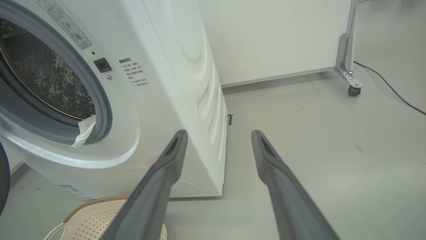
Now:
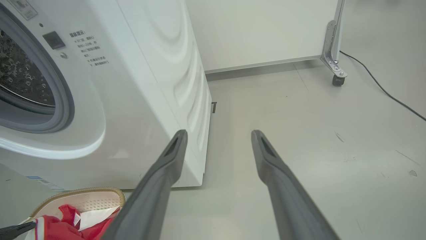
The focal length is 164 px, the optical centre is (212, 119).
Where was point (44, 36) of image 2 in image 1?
[94, 61]
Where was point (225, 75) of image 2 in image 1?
[240, 89]
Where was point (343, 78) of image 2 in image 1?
[359, 89]
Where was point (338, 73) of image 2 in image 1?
[353, 83]
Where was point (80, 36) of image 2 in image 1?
[127, 62]
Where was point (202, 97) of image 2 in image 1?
[220, 110]
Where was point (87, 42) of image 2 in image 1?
[132, 67]
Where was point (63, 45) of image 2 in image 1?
[110, 69]
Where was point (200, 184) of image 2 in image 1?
[220, 194]
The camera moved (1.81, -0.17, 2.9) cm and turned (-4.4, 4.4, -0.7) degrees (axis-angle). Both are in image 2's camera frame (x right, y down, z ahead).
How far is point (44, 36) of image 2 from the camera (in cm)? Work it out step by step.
In image 1: (94, 61)
Lens distortion: too large to triangulate
Estimated depth ≈ 20.0 cm
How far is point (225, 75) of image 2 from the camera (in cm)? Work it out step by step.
In image 1: (240, 89)
Lens distortion: small
Without the rotation = (240, 89) rotated by (4.4, -4.4, 0.7) degrees = (228, 76)
Shift in x = 228 - 225 = 3 px, too small to triangulate
Estimated depth ≈ 92.2 cm
